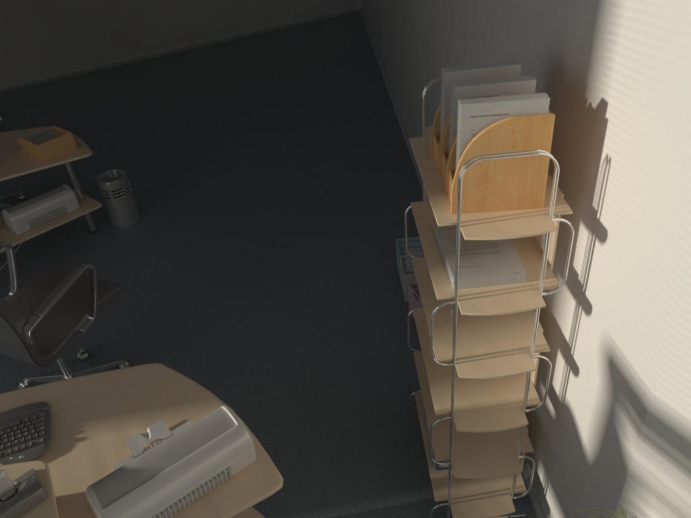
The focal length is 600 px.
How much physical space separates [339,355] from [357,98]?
3734 millimetres

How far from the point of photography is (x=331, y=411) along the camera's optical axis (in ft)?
9.32

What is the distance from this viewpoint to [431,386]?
2088 millimetres

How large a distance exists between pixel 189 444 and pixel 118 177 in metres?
3.21

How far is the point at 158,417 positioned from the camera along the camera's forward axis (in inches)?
76.6

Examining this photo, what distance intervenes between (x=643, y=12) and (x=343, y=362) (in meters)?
2.22

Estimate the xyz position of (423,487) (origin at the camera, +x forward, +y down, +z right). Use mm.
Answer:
(2475, 948, 322)

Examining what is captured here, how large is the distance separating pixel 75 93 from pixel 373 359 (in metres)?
5.70

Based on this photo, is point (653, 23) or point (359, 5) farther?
point (359, 5)

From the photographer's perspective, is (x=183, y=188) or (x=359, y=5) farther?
(x=359, y=5)

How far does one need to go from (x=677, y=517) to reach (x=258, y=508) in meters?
1.59

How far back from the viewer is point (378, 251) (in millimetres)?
3889

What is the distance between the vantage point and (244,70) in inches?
285

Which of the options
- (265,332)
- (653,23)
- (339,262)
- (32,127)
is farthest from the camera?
(32,127)

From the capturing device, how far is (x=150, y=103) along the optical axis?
21.5ft

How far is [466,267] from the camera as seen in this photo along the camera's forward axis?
1.75 metres

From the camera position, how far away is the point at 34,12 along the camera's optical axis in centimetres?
711

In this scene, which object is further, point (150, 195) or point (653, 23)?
point (150, 195)

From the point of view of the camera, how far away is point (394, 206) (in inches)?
171

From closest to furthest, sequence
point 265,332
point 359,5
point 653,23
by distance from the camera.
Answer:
point 653,23 < point 265,332 < point 359,5

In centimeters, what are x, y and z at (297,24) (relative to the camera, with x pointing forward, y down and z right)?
(881, -345, -71)

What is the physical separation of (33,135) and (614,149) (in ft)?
11.9

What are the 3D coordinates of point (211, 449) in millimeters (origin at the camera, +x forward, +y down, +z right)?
(1645, 524, -368)
